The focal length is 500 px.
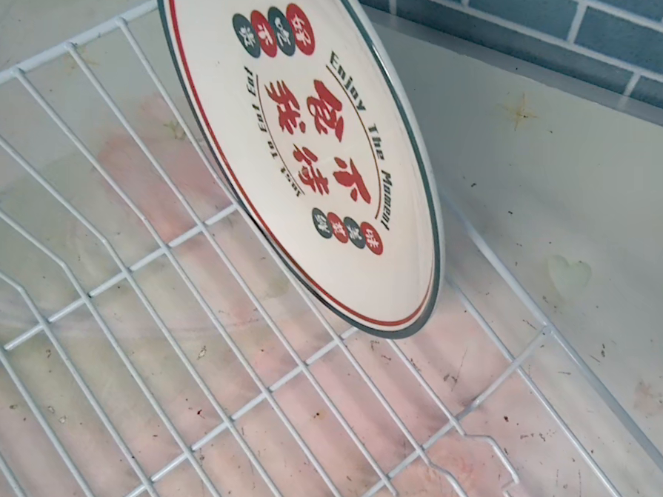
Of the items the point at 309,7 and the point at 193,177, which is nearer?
the point at 309,7

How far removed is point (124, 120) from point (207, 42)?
147 millimetres

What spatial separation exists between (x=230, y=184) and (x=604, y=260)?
26.4 centimetres

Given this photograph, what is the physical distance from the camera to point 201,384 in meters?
0.339

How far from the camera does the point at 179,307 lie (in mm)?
367

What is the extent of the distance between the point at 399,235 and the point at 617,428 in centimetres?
19.5

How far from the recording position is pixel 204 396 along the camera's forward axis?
339mm

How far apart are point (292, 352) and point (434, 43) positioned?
26.8 cm

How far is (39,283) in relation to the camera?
1.275 feet

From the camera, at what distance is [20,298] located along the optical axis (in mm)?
386

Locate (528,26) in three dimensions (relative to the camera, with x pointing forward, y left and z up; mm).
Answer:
(425, -165, 172)

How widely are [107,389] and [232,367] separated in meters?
0.074

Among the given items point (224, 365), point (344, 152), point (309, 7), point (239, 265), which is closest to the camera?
point (309, 7)

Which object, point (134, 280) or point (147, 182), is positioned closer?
point (134, 280)

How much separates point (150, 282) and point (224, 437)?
112 mm

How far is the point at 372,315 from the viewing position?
0.298 metres

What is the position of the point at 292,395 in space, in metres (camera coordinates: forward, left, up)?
(0.330, 0.024, -0.089)

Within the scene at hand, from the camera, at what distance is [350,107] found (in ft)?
0.801

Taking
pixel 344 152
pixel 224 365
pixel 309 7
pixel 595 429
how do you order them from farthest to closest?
pixel 224 365 > pixel 595 429 > pixel 344 152 > pixel 309 7

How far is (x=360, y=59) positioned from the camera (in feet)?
0.700

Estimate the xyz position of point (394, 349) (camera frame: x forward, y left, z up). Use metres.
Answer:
(0.334, -0.042, -0.064)

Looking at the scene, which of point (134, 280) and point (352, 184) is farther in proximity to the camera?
point (134, 280)

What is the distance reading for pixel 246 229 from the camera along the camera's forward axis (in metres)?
0.386
